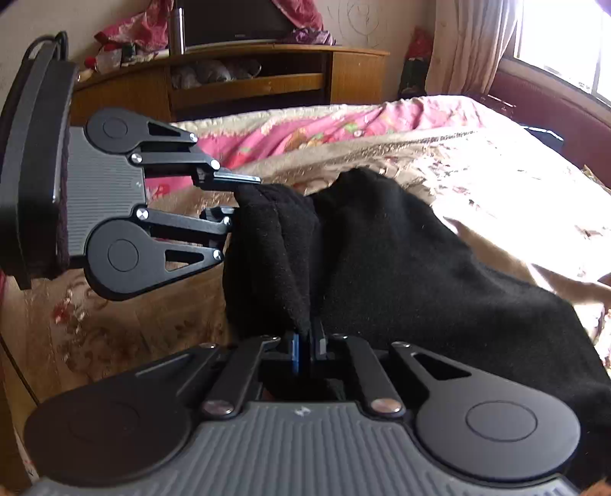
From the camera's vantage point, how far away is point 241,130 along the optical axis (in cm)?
47.7

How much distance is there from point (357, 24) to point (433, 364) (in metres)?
2.037

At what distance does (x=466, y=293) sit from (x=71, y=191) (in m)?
0.261

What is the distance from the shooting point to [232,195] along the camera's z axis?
32.3 cm

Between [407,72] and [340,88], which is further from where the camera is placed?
[407,72]

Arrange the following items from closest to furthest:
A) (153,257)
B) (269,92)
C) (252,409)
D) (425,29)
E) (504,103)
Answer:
(252,409), (153,257), (269,92), (504,103), (425,29)

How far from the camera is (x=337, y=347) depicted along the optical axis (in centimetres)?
9.3

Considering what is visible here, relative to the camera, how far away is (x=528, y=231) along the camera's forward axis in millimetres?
296

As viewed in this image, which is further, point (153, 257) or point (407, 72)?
point (407, 72)

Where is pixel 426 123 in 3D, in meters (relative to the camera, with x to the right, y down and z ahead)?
(0.319, -0.336, 0.620)

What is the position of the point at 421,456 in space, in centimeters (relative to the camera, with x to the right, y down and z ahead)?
(2.2, 3.8, 4.0)

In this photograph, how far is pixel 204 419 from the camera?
51 millimetres

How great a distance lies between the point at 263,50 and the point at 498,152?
2.745 ft

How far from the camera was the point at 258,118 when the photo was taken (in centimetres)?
52.4

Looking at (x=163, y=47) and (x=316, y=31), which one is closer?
(x=163, y=47)

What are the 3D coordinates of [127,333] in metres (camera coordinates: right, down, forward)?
(-0.136, 0.061, 0.185)

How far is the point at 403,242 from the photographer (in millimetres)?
210

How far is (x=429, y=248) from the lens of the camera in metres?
0.215

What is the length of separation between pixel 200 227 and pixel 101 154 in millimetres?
80

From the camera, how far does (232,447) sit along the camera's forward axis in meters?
0.043

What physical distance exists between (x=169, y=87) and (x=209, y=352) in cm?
95.8

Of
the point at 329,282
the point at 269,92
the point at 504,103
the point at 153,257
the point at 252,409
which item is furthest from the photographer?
the point at 504,103

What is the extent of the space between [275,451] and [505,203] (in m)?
0.448
